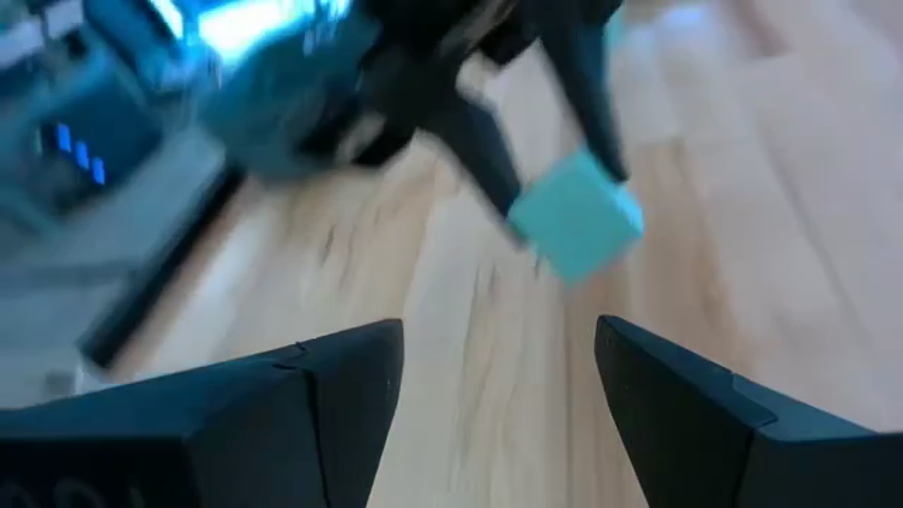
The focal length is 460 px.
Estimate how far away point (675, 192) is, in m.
0.28
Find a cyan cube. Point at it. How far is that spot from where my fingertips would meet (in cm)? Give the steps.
Where the fingertips would meet: at (498, 339), depth ≈ 11.0 cm
Cyan cube: at (574, 213), depth ≈ 14.5 cm
Ahead = object depth - fingertip depth = 14.5 - 11.0 = 3.5 cm
Right of the fingertips ≈ 2.8 cm
Down from the fingertips ≈ -3.3 cm
Distance = √(ahead² + right² + down²) = √(3.5² + 2.8² + (-3.3)²) = 5.6 cm
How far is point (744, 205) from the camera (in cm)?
25.4
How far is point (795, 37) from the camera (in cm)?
34.4
